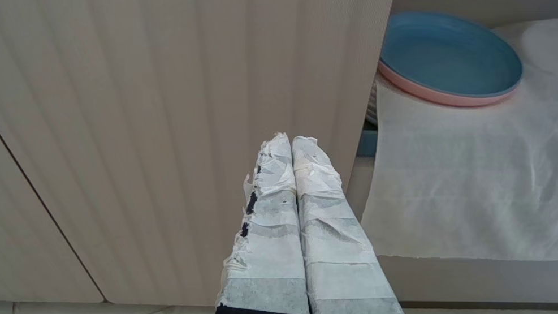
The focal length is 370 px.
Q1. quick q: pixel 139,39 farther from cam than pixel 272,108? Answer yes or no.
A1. No.

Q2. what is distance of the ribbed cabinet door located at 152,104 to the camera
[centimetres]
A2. 36.9 cm.

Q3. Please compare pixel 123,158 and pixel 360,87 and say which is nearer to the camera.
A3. Pixel 360,87.

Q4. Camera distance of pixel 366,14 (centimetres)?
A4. 31.3 cm.

